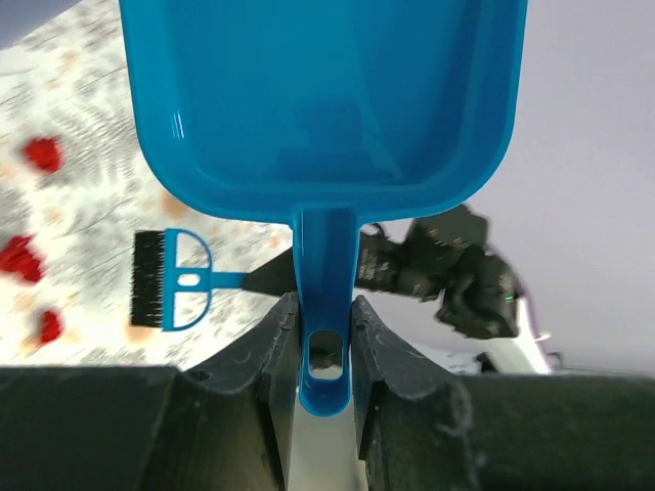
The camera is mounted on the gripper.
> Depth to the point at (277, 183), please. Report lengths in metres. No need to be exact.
0.14
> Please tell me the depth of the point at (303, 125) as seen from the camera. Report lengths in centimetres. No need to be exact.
14
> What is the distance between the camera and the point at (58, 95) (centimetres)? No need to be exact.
43
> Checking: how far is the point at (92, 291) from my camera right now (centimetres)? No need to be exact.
45
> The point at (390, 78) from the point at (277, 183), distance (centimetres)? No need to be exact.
5
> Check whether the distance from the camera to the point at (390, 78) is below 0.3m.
Yes.
